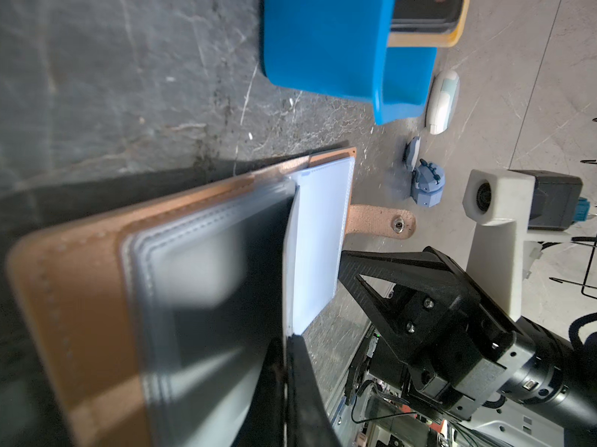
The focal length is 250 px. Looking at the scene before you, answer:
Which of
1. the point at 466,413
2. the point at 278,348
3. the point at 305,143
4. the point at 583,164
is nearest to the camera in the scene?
the point at 278,348

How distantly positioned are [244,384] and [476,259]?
0.18 metres

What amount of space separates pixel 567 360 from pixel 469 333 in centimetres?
7.6

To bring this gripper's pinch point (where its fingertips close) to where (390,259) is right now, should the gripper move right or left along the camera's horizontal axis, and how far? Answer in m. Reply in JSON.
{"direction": "right", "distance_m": 0.073}

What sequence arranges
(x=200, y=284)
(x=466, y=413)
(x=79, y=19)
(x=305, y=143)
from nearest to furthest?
1. (x=79, y=19)
2. (x=200, y=284)
3. (x=305, y=143)
4. (x=466, y=413)

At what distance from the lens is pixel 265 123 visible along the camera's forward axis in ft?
0.29

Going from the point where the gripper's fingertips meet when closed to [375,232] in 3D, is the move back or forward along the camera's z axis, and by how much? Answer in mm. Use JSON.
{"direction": "forward", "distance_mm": 95}

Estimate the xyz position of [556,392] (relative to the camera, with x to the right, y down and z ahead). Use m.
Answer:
(0.168, 0.103, 0.177)

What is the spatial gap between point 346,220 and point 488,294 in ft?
0.36

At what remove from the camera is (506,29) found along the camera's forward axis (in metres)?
0.56

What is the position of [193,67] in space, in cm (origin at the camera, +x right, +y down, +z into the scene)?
(-2.7, -3.7, 6.0)

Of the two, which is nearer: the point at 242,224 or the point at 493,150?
the point at 242,224

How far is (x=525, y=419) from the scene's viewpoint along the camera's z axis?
1.137 ft

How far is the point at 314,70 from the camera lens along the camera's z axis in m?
0.07

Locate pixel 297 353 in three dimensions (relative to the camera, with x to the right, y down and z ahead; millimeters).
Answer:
(-1, 41, 87)

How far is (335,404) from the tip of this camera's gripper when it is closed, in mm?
323

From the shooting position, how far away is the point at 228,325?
0.08 metres

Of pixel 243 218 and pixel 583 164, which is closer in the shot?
pixel 243 218

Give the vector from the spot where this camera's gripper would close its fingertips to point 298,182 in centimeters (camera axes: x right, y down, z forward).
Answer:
(0.5, -6.3, 1.0)

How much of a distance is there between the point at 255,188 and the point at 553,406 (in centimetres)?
24.3

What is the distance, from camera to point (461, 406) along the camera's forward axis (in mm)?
162

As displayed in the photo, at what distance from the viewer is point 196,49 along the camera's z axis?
0.06m

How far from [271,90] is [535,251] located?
18.9 cm

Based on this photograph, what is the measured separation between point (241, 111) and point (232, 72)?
11 mm

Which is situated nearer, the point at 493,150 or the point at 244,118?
the point at 244,118

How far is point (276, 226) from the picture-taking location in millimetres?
94

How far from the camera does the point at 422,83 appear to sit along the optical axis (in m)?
0.12
